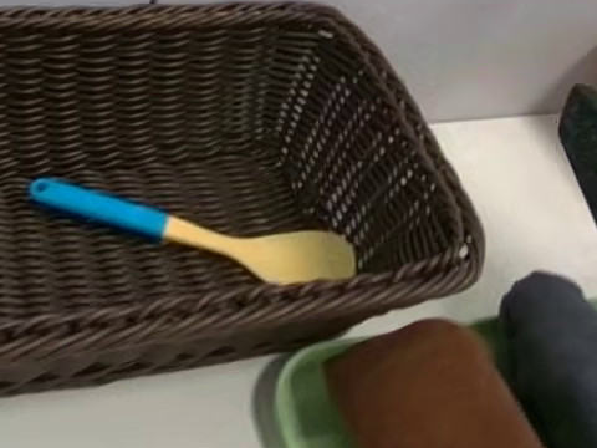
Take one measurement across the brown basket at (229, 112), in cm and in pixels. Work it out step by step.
True size ≈ 18.8 cm
Edge pixels: (91, 8), (140, 374)
Size in the image = sqrt((140 - 91)^2 + (374 - 8)^2) = 369 px
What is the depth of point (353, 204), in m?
0.437
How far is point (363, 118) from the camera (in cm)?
43.6
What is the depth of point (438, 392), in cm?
34.0
